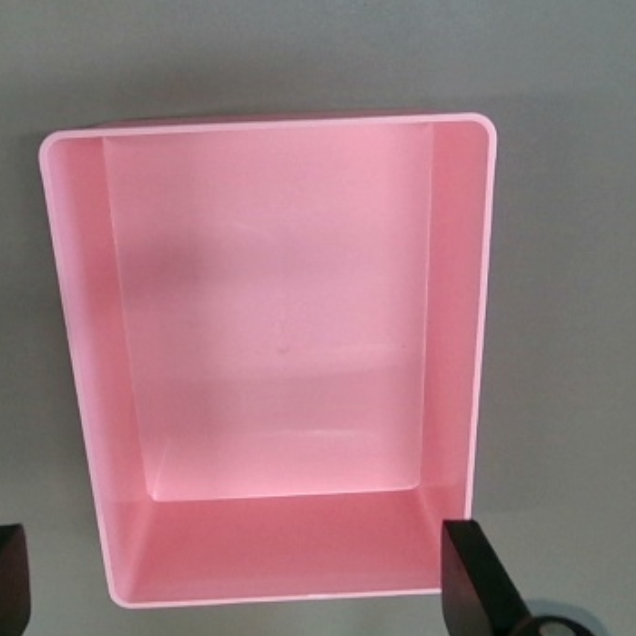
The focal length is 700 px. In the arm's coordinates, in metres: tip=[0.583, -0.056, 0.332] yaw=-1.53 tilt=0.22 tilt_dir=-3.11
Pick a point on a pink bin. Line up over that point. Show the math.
Pink bin: at (274, 276)
Where the gripper would land: (261, 202)
Offset right in the image: about 0.008 m
Offset up in the image: about -0.054 m
Image right, in the arm's axes = (cos(yaw), sin(yaw)) = (cos(-1.53), sin(-1.53)) = (0.041, -0.999)
Image up, in the arm's axes = (-sin(yaw), cos(yaw)) = (0.999, 0.041)
Move = offset right * image right + offset up * image up = 0.008 * (0.041, -0.999) + (-0.054) * (0.999, 0.041) = (-0.054, -0.010) m
Target = tip + move = (0.583, -0.056) + (-0.054, -0.010) = (0.529, -0.066) m
Distance to move = sqrt((-0.054)^2 + (-0.010)^2) = 0.055 m
Lined up to begin with (within 0.02 m)? 0.055 >= 0.02, so no
